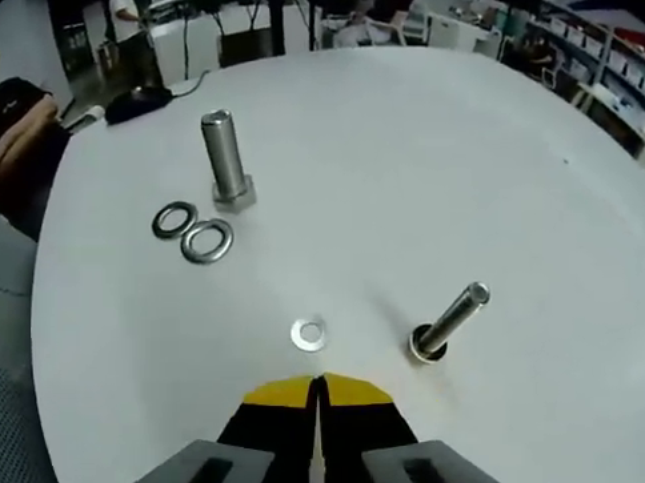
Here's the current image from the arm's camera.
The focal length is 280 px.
Which is farther out, the washer at (309, 334) or the small threaded stud at (448, 323)? washer
Check whether the width of the washer at (309, 334) is under 0.7 cm. Write 1 for yes and 0 for no. 0
From where this photo was taken, how far away is the white table at (420, 147)? Measure in centimetres. Number only. 24.1
